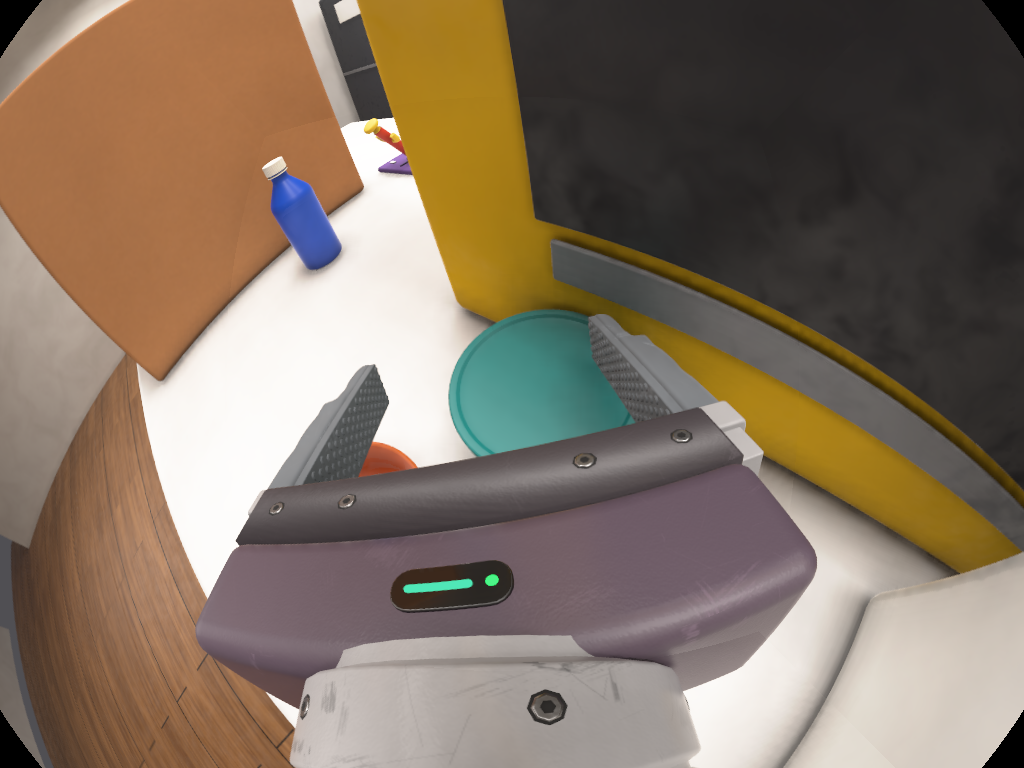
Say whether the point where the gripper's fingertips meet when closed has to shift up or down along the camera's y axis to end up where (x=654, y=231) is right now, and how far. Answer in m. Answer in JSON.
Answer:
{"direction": "up", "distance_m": 0.057}

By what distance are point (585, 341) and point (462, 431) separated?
9.2cm

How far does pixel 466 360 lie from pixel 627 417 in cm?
10.2

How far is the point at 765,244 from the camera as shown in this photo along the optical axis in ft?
0.376

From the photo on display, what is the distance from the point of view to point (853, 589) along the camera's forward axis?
0.497 feet

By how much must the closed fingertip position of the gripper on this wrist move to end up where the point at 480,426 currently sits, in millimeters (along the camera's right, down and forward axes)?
(-3, 35, 15)

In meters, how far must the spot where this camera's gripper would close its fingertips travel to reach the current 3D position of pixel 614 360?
0.069

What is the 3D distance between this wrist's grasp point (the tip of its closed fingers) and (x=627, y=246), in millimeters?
92

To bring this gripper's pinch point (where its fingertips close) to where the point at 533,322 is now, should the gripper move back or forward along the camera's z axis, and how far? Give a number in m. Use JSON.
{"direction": "forward", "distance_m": 0.050}

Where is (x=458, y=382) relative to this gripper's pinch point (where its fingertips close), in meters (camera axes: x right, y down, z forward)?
(-0.018, 0.011, 0.032)

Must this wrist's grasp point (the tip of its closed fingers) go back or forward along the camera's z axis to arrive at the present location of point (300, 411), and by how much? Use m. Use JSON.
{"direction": "forward", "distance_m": 0.120}

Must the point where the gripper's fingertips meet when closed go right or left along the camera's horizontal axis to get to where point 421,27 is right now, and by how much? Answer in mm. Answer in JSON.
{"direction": "left", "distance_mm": 31}

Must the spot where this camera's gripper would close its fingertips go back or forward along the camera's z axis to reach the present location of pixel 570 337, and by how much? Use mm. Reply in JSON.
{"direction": "forward", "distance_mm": 40}

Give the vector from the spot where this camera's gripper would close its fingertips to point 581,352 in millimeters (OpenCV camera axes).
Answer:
(56, -7, 32)

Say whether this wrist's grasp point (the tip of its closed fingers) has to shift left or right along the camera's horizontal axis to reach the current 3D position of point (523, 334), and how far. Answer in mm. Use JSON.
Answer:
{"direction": "right", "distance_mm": 22}

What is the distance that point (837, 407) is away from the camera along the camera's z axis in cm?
13.8

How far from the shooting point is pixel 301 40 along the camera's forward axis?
0.296 m

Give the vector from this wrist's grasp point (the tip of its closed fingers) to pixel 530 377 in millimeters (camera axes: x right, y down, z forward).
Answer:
(25, 8, 28)

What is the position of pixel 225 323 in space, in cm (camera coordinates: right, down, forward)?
(-41.7, -8.8, 41.4)

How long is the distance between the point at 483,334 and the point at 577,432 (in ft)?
0.293
